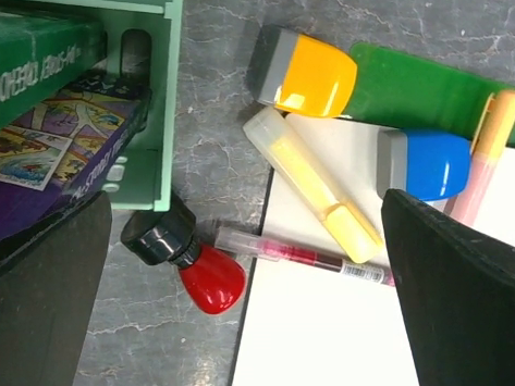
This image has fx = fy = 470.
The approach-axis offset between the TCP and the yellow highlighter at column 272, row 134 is 9.9 cm.
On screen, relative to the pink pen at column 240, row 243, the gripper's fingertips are higher.
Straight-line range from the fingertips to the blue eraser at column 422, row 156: 16.3 cm.
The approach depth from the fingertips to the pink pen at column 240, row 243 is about 5.9 cm.
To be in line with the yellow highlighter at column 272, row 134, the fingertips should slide 1.5 cm right.
